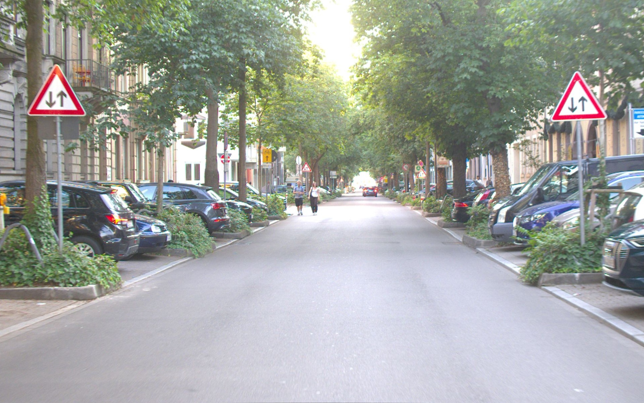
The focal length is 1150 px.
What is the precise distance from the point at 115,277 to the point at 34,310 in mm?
2414

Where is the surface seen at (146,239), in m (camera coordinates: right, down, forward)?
(-3.16, 0.68, 20.69)

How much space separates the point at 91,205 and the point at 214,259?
5.63m

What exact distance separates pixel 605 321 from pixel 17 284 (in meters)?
8.25

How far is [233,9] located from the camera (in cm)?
2601

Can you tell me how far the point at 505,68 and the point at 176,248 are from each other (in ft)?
35.5

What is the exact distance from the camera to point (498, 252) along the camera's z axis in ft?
87.5

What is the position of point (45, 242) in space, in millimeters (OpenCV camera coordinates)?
(-4115, 597, 17128)

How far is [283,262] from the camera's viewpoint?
24.0 m

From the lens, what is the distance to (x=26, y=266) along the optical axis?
1670 centimetres

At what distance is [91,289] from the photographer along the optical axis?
1624 cm

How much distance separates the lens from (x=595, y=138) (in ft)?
162

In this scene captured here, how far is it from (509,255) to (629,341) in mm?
13315

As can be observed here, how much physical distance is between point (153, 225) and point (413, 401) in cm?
1585

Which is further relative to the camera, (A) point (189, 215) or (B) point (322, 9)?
(B) point (322, 9)

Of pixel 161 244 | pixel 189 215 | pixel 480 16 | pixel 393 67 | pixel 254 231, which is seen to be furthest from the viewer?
pixel 393 67

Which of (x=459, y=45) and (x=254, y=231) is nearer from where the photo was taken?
(x=459, y=45)

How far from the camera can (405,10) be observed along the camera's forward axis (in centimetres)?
3267

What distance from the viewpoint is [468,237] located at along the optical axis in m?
34.7

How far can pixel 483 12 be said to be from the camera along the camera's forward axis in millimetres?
31458

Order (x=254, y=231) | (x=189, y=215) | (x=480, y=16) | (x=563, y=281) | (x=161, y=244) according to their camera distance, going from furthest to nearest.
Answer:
(x=254, y=231) → (x=480, y=16) → (x=189, y=215) → (x=161, y=244) → (x=563, y=281)

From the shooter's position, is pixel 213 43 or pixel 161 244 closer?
pixel 161 244

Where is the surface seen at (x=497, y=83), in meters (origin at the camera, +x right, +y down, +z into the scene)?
(4.56, -3.05, 29.94)
